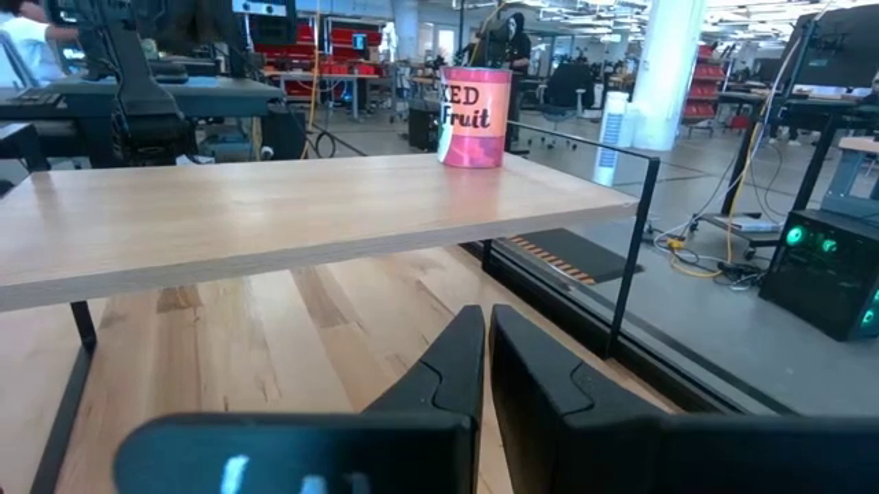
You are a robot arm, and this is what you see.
Along the gripper's own up/down axis, how far is the peach can at pixel column 474, row 88 from the gripper's pointing line? Tell me briefly. -> Looks like 5.3 cm up.
Tell me the along-axis distance from the gripper's tips to the peach can at pixel column 474, row 88. Answer in a sentence. -> That'd be 33.1 cm.
